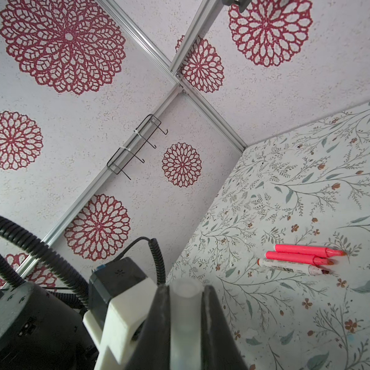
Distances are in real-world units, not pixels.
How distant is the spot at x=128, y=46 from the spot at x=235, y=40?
426 mm
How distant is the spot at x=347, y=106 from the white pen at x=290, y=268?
443 mm
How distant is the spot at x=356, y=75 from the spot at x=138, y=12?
699 mm
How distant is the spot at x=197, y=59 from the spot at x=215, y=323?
795 mm
